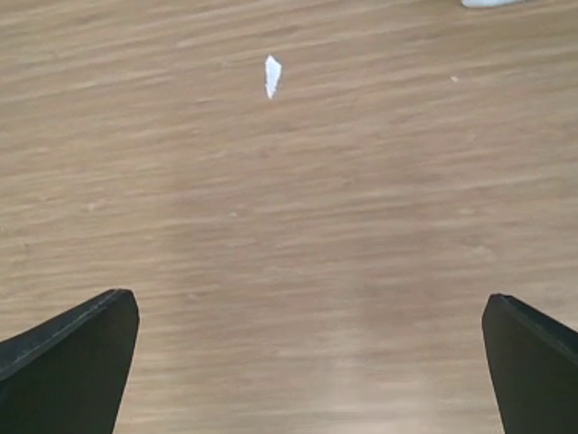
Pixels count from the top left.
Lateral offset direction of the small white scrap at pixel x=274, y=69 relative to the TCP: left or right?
Left, no doubt.

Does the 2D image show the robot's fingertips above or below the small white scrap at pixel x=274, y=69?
The robot's fingertips appear below the small white scrap at pixel x=274, y=69 in the 2D image.

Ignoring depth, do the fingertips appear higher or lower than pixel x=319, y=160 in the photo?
The fingertips are lower in the photo.

